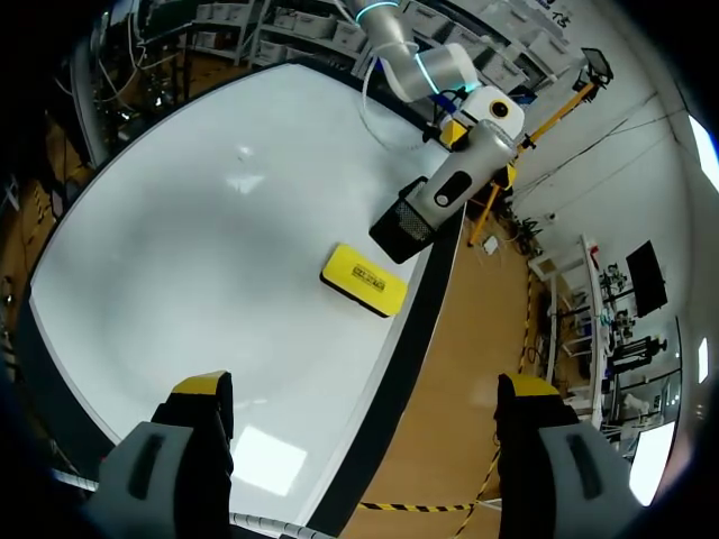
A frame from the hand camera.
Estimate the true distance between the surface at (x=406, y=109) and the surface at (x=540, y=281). 96.8 inches
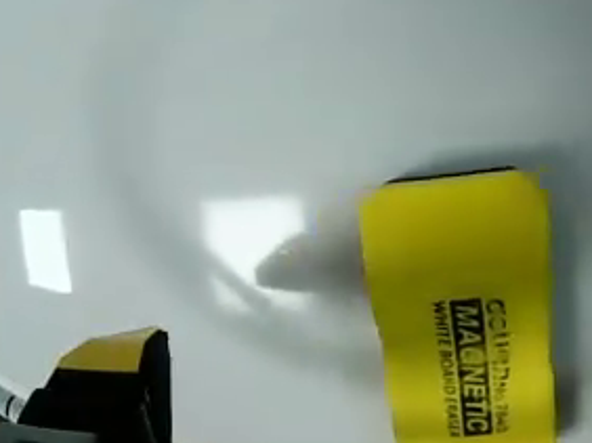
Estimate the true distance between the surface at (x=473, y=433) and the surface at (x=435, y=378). 0.9 inches
